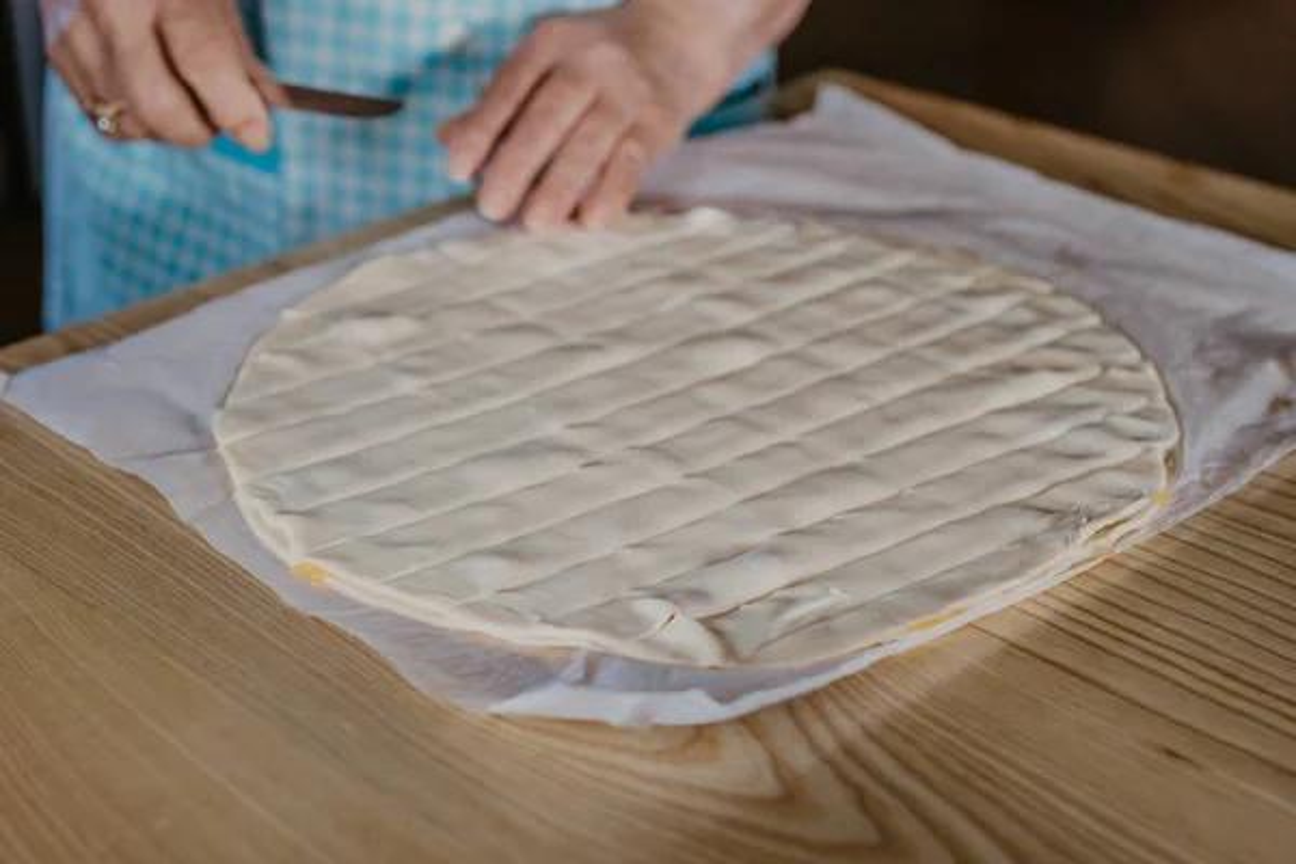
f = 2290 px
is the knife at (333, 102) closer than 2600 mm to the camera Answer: Yep
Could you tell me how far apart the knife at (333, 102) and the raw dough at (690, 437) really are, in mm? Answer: 340
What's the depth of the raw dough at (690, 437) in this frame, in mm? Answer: 1078
